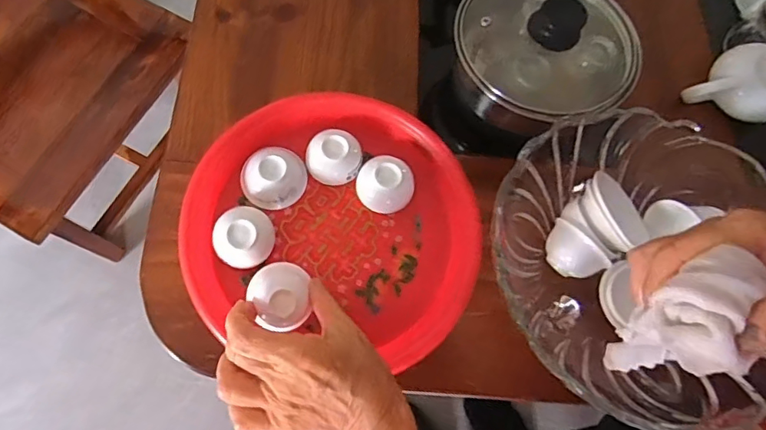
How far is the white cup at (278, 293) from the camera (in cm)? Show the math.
Opposite edges: (279, 261), (279, 333)
Actual span ≈ 5.5 cm
Span in the image = 333 − 261 = 72 px
Focal length ≈ 510 px
Distance from the camera = focal length × actual span ÷ span in the image = 510 × 5.5 ÷ 72 = 39.0 cm
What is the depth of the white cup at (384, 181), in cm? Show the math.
Opposite edges: (355, 185), (415, 185)
Actual span ≈ 5.6 cm
Span in the image = 415 − 355 = 60 px
Distance from the camera = focal length × actual span ÷ span in the image = 510 × 5.6 ÷ 60 = 47.6 cm
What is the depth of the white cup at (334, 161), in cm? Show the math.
Opposite edges: (304, 157), (363, 157)
Actual span ≈ 5.5 cm
Span in the image = 363 − 304 = 59 px
Distance from the camera = focal length × actual span ÷ span in the image = 510 × 5.5 ÷ 59 = 47.5 cm
